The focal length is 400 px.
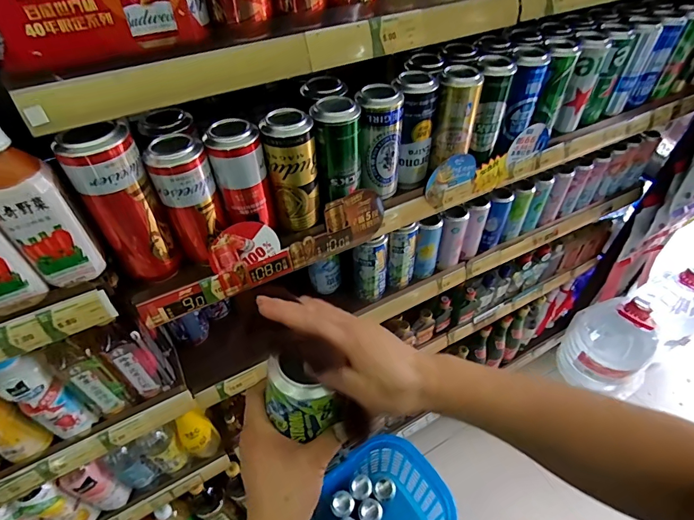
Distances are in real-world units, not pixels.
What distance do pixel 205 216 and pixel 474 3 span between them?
1.404ft

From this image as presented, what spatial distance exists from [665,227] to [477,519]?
3.531ft

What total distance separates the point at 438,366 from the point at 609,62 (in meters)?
0.624

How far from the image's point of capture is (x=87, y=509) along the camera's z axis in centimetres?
76.0

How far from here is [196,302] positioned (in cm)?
52.9

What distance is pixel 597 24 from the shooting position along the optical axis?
665 mm

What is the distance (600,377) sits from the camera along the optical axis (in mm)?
1342

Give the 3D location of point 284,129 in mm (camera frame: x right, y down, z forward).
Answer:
(-73, -154, 468)

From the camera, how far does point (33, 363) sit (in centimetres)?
51.0

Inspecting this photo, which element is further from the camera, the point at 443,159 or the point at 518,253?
the point at 518,253

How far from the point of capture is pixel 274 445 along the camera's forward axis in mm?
332

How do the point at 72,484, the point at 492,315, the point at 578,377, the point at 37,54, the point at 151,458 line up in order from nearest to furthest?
the point at 37,54 < the point at 72,484 < the point at 151,458 < the point at 492,315 < the point at 578,377

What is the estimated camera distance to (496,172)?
67.5cm

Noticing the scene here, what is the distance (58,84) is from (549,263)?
111.2 cm

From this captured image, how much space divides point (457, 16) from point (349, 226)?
0.302 metres

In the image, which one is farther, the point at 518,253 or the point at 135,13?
the point at 518,253

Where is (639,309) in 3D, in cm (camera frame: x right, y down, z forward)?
(88.7, 15.0, 120.5)

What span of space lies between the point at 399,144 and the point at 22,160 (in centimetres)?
43.5

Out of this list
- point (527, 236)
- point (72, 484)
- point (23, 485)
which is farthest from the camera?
point (527, 236)

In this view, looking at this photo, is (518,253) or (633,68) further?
(518,253)

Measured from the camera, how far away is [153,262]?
0.501 metres

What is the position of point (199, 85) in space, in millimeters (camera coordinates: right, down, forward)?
(-159, -188, 430)

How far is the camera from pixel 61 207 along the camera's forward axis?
40.1 cm
